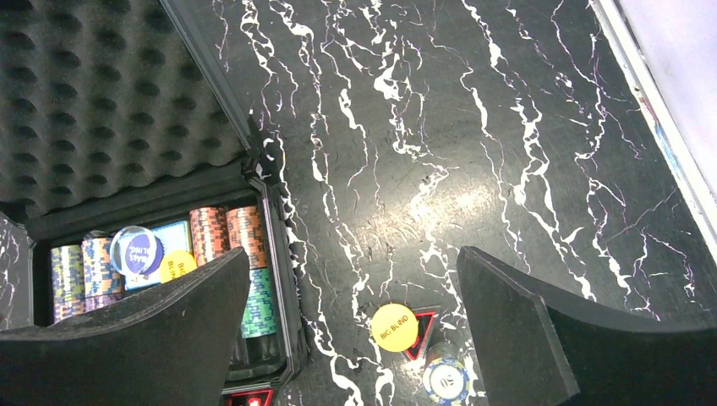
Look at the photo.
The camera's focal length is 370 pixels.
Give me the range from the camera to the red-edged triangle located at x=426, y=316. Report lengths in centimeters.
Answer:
roughly 38.2 cm
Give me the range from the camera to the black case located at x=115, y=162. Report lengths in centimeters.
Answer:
roughly 40.2 cm
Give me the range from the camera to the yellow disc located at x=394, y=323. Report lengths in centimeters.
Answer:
roughly 37.7 cm
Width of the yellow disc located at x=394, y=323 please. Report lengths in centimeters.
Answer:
roughly 4.8 cm
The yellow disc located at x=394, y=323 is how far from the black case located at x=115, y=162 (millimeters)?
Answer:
roughly 350 mm
